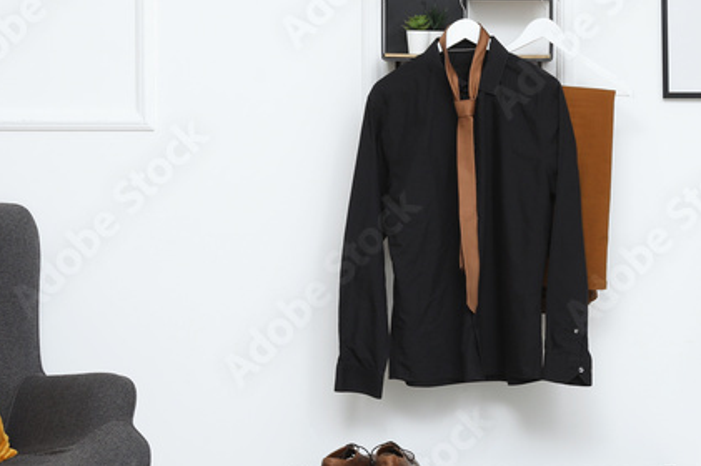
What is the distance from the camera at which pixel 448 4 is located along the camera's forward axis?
129 inches

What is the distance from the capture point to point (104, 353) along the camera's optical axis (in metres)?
3.37

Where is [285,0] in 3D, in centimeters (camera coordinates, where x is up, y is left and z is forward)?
(57, 16, 330)

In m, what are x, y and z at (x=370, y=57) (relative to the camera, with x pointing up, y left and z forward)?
(0.43, -0.05, 3.29)

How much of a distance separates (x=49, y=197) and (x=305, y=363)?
76cm

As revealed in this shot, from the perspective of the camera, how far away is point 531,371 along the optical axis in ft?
10.1

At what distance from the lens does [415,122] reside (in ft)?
10.3

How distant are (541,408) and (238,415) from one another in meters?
0.76

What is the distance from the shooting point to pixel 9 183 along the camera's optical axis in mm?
3374

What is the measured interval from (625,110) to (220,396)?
1.24m

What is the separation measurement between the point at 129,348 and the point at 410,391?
0.71 meters

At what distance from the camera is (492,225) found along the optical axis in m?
3.15

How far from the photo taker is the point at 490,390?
3.31 meters

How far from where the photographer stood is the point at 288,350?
3335mm

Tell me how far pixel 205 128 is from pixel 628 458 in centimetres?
134

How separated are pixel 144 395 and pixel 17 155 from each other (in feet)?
2.20

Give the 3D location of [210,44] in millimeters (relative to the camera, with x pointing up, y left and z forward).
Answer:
(464, 340, 3322)

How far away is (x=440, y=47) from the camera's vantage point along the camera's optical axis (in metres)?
3.14
